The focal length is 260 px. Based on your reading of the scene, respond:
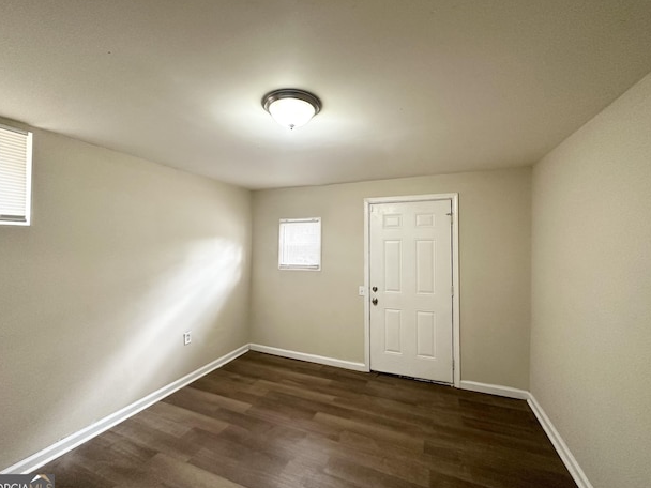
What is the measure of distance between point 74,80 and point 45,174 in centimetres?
99

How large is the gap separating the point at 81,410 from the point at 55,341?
606 mm

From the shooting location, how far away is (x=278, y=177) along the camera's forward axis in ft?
10.2

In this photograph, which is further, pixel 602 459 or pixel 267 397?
pixel 267 397

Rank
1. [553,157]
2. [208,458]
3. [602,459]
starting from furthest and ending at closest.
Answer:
[553,157] > [208,458] > [602,459]

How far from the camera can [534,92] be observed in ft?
4.56

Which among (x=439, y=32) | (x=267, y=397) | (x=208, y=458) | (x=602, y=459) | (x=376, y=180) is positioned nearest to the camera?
(x=439, y=32)

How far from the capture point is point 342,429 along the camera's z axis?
221 centimetres

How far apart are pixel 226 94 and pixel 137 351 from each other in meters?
2.41

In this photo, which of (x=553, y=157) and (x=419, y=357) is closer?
(x=553, y=157)

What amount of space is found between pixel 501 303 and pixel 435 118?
2086 mm

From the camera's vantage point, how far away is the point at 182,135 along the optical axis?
194 centimetres

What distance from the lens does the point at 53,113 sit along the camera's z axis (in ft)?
5.27

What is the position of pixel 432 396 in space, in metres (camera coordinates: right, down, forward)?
(1.08, 1.56, 2.73)

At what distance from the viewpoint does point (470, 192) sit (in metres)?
2.87

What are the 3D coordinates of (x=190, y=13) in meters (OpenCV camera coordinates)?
(-0.47, -0.80, 0.90)

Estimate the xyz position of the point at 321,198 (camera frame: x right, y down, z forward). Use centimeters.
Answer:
(-6, -61, 350)

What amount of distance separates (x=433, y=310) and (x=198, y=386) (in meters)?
2.72

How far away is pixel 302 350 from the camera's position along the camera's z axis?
3.58m

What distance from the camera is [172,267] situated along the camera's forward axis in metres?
2.77

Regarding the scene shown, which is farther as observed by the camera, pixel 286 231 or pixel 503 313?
pixel 286 231

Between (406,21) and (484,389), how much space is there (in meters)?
3.26

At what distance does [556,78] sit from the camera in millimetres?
1277
